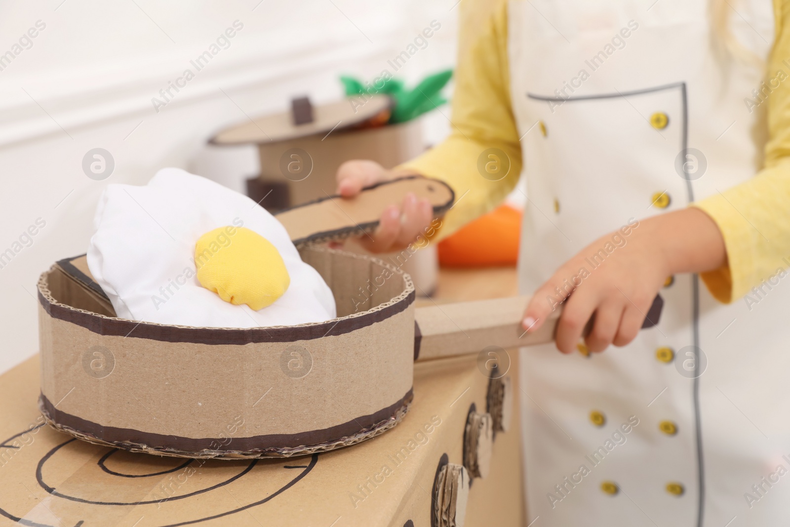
Can you estimate how wide the cardboard pan handle at x=490, y=325 actually is? 26 mm
Need the cardboard frying pan at x=265, y=362's length. 321 mm
Give the true size of the cardboard pan handle at x=490, y=325 along its longest axis. 150 mm
Is the cardboard pan handle at x=490, y=325 or the cardboard pot lid at x=313, y=126 the nearer one? the cardboard pan handle
Okay, and how long is the cardboard pot lid at x=313, y=126? 174 mm
